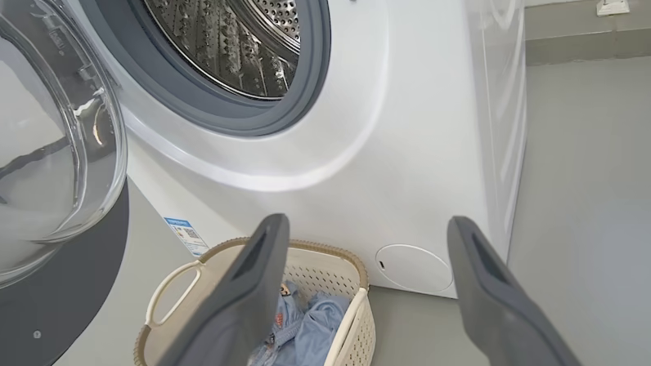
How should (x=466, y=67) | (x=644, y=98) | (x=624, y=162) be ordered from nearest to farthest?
(x=466, y=67) → (x=624, y=162) → (x=644, y=98)

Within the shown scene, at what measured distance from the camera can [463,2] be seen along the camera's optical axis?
28.4 cm

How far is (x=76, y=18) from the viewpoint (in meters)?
0.490

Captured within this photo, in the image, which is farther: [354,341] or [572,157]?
[572,157]

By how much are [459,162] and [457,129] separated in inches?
1.54

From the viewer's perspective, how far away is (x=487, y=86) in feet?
1.211

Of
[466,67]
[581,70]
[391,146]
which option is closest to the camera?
[466,67]

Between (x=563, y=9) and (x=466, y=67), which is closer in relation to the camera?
(x=466, y=67)

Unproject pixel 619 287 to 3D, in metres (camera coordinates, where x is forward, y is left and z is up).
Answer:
(0.492, -0.371, -0.133)

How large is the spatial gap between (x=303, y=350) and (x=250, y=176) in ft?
0.755

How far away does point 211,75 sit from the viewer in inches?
22.51

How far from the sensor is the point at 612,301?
48.1cm

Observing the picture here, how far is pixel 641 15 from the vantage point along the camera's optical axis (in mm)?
859

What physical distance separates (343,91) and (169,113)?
266mm

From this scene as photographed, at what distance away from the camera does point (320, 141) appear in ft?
1.517

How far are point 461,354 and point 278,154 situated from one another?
0.334 metres

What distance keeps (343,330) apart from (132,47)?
0.415 meters

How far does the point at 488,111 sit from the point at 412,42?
0.374 feet

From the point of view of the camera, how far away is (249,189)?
21.91 inches

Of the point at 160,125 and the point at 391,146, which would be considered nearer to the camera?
the point at 391,146

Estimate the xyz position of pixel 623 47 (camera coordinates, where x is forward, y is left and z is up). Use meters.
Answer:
(0.855, -0.678, 0.307)

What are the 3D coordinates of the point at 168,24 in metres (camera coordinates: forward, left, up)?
(0.559, 0.214, 0.216)

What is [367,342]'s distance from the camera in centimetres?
48.8
